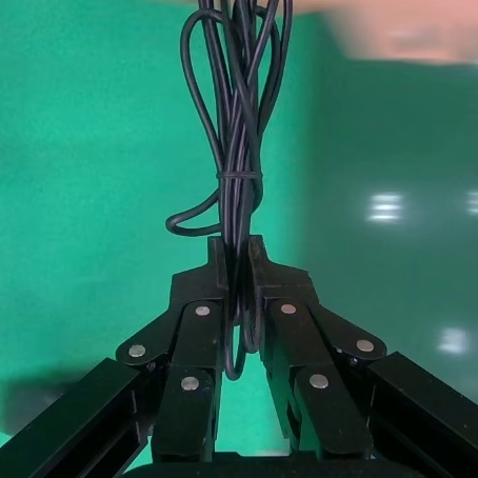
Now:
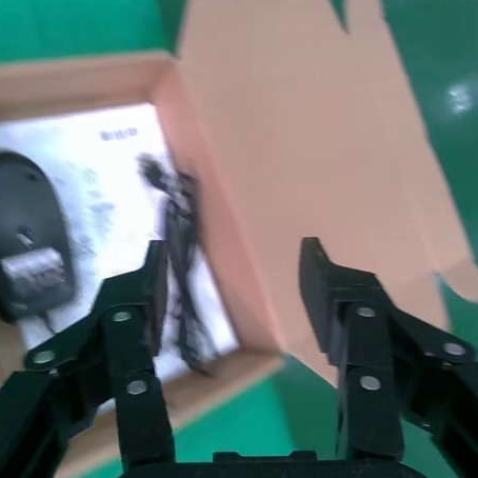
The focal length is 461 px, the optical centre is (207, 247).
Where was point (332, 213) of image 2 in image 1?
out of view
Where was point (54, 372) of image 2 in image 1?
on the gripper
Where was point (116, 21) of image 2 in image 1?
out of view
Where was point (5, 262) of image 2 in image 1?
out of view
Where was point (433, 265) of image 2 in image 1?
[461, 8]
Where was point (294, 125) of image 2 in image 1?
out of view
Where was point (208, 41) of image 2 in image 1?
out of view
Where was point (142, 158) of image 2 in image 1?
out of view
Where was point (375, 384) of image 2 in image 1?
on the gripper
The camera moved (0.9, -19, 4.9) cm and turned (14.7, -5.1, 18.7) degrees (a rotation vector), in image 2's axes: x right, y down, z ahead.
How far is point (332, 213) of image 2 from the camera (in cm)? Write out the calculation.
In image 1: out of view, so can't triangulate
Depth ~ 34.7 cm
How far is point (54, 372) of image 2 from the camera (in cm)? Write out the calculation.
In image 1: it moves with the camera, so can't triangulate
Depth ~ 10.2 cm
